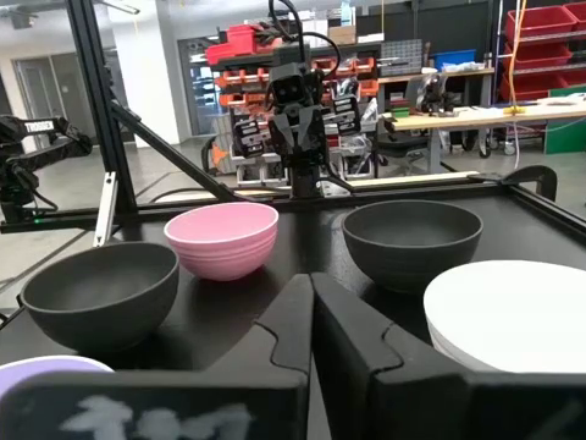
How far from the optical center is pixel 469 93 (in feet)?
12.844

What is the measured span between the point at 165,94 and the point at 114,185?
4690 mm

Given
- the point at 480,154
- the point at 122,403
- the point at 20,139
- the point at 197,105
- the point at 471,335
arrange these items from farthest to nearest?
the point at 197,105 → the point at 480,154 → the point at 20,139 → the point at 471,335 → the point at 122,403

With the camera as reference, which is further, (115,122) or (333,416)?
(115,122)

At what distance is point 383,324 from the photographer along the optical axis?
7.5cm

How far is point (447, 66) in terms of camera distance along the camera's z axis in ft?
12.821

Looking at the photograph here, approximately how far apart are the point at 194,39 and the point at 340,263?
5100 mm

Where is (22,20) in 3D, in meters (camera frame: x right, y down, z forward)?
(-3.171, -2.343, 4.420)

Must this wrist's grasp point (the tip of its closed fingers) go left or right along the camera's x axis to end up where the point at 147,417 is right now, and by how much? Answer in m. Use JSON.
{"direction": "left", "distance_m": 0.018}

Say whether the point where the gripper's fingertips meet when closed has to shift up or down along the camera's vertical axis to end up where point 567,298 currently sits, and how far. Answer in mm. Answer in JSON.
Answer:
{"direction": "down", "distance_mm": 42}

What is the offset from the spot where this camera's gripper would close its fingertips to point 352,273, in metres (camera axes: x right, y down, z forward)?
(0.071, 0.049, 0.402)

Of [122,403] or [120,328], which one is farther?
[120,328]

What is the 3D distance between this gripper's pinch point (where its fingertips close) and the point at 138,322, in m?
0.300

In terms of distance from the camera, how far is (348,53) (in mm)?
2474

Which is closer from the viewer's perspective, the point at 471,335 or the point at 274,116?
the point at 471,335

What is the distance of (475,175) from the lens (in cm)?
81.6

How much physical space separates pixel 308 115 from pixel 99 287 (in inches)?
14.15

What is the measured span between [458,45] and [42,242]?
448.3cm

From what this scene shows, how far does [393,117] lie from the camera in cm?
263.6

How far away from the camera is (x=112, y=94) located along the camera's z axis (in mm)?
731

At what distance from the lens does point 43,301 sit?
38.6cm

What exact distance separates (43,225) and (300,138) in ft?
2.021

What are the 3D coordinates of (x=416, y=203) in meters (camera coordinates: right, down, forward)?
(0.163, -0.022, 0.533)

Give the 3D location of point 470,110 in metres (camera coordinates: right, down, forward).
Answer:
(1.186, -0.732, 2.708)

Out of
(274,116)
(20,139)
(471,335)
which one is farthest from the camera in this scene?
(20,139)

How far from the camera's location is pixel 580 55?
158.79 inches

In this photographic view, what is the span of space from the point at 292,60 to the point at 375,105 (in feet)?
6.687
